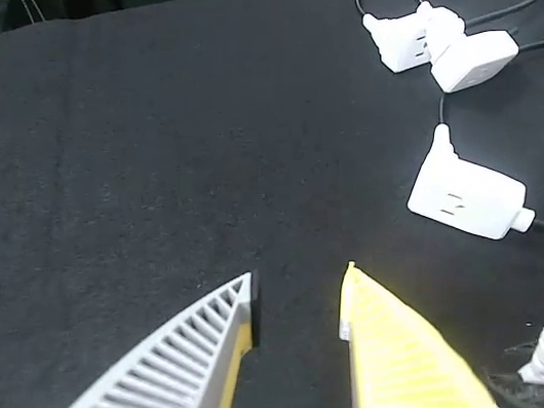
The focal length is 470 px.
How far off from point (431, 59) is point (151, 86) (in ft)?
0.616

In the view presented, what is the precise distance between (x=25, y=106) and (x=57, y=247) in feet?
0.422

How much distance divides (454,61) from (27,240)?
265 mm

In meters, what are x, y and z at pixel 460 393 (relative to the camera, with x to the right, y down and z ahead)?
(0.034, 0.034, 0.083)

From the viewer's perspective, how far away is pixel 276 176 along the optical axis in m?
0.269

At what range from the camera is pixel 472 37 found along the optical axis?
283 mm

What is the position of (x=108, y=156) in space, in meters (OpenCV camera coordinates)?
(-0.101, -0.029, 0.291)

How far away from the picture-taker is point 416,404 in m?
0.083

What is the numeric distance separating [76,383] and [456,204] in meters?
0.194

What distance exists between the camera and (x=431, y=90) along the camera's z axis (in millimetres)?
301

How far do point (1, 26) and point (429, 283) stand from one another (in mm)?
417

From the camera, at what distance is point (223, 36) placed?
35.7 centimetres

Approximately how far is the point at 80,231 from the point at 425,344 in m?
0.212

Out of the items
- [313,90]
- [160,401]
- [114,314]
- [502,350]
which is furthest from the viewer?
[313,90]

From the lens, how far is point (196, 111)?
30.8 centimetres

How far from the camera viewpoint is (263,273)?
0.764 feet

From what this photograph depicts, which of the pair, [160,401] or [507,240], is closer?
[160,401]

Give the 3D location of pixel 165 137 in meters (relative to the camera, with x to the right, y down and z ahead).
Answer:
(-0.067, -0.042, 0.296)

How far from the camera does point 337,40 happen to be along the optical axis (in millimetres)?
340

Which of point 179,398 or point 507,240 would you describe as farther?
point 507,240

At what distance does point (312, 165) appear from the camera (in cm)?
27.1

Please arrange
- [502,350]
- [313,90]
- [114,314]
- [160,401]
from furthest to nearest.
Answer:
[313,90], [114,314], [502,350], [160,401]

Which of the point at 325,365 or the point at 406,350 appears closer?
the point at 406,350
